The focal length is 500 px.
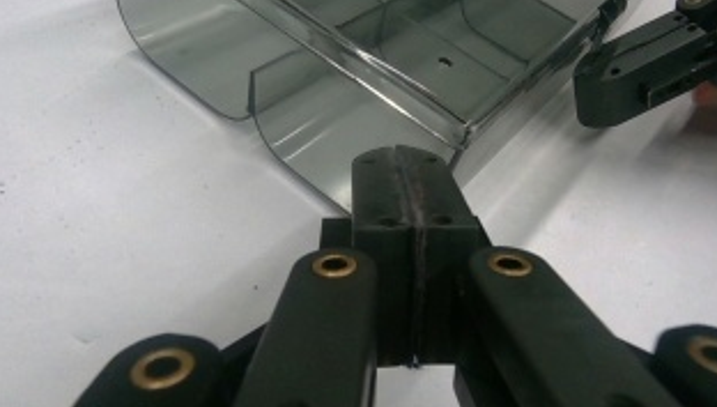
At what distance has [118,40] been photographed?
175 mm

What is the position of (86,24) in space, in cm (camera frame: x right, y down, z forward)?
(-9.4, -6.2, 17.6)

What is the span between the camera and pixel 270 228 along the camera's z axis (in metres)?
0.140

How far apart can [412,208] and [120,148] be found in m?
0.099

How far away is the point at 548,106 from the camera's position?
0.666ft

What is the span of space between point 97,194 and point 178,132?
3.1cm

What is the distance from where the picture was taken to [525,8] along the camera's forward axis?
9.71 inches

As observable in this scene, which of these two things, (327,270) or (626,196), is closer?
(327,270)

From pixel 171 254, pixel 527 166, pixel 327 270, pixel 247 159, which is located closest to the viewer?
pixel 327 270

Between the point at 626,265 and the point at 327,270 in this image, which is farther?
the point at 626,265

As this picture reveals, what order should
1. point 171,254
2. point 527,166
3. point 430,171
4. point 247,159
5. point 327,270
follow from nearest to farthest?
point 327,270 < point 430,171 < point 171,254 < point 247,159 < point 527,166

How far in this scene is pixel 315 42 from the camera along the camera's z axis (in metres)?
0.121

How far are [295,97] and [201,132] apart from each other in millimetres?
32

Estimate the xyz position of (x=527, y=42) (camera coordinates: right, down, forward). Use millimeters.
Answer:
(77, -73, 228)

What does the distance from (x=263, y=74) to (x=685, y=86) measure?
13.8cm

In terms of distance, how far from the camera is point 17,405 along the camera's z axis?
100mm

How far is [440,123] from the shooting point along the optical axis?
0.348 ft

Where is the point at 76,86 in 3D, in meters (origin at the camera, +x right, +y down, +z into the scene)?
(-0.088, -0.036, 0.158)

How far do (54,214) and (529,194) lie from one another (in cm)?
14.2

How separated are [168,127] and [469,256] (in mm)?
112

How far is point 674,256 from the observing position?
0.166 m

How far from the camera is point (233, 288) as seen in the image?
12.6 cm
